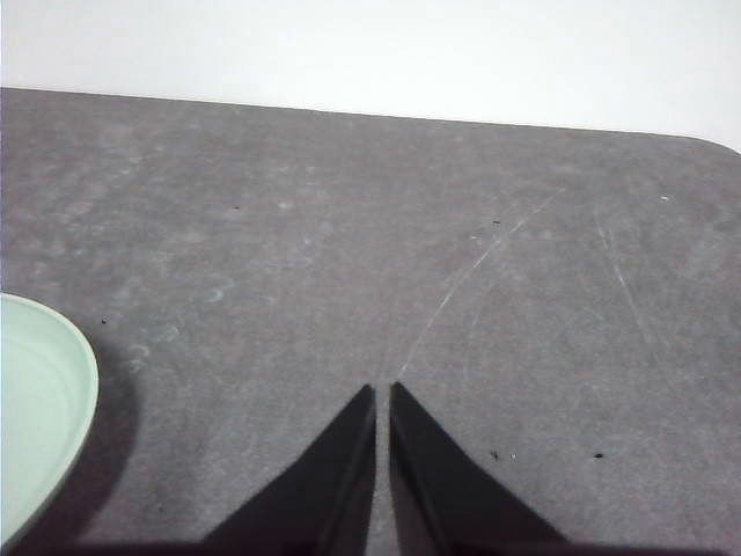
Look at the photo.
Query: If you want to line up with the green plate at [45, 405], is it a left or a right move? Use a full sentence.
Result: Relative to the end effector, the green plate at [45, 405] falls on the left.
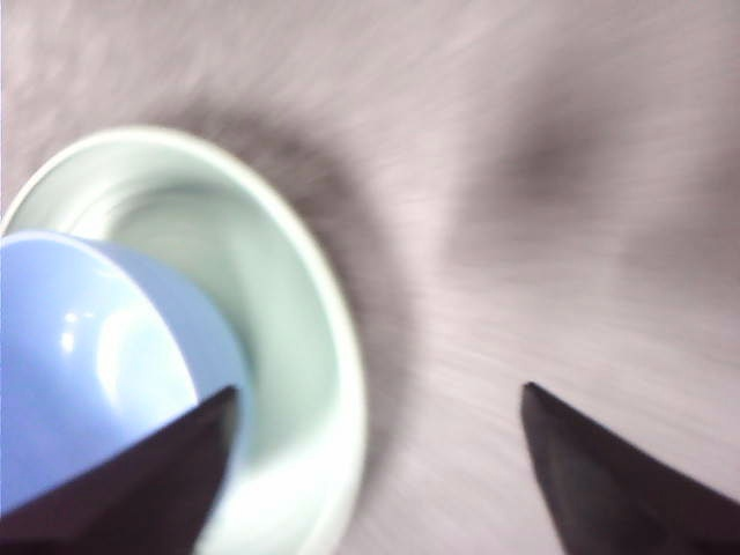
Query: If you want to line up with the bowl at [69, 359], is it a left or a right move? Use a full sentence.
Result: Relative to the end effector, the bowl at [69, 359] falls on the left.
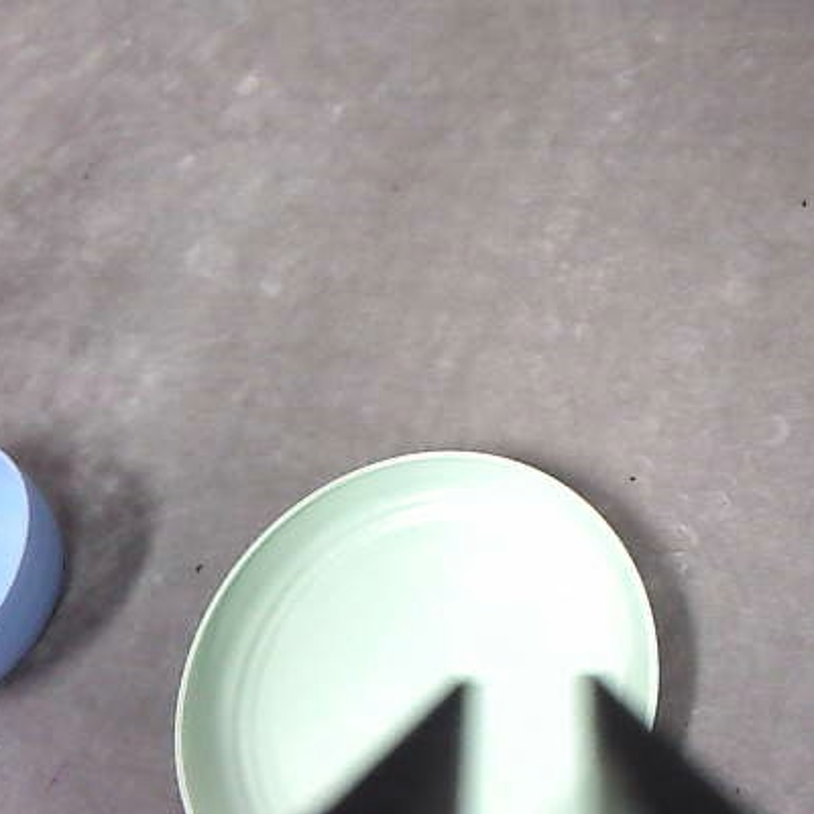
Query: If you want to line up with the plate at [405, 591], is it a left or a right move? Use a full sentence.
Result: Relative to the end effector, the plate falls on the left.
